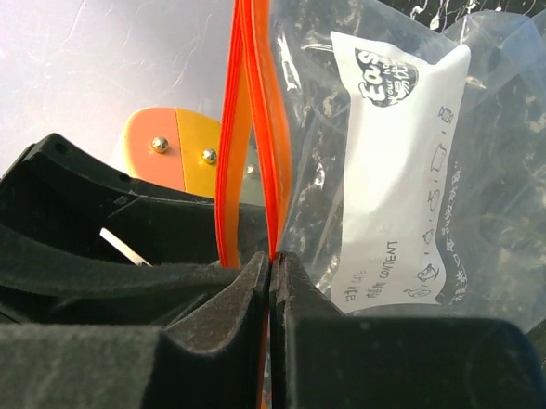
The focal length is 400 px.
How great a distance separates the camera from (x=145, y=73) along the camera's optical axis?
2.468 feet

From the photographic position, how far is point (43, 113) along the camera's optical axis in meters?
0.681

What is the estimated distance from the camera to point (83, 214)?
202 mm

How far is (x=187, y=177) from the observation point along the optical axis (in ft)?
1.841

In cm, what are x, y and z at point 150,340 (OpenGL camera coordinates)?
(-1.1, -1.3, -3.8)

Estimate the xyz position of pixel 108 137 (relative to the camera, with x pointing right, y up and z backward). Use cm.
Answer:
(-29.4, 11.9, -73.7)

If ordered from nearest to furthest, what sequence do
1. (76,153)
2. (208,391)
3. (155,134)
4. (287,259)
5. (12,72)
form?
(208,391) < (287,259) < (76,153) < (155,134) < (12,72)

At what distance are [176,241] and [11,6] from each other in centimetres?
63.7

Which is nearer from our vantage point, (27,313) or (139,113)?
(27,313)

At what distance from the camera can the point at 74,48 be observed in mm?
688

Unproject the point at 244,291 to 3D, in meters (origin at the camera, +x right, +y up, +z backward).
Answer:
(-0.007, -0.022, -0.100)

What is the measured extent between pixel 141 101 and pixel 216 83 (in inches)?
6.12

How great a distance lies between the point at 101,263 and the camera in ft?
0.510

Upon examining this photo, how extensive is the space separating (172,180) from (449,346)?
0.535m

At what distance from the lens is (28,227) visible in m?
0.174

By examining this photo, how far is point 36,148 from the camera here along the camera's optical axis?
0.623 ft

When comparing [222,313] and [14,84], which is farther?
[14,84]

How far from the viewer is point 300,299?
0.309 feet

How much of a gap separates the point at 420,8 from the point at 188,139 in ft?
1.199

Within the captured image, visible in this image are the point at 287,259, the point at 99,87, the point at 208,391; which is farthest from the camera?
the point at 99,87

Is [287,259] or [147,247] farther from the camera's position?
[147,247]

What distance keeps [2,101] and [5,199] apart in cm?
59.2

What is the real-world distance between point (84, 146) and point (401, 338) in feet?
2.539
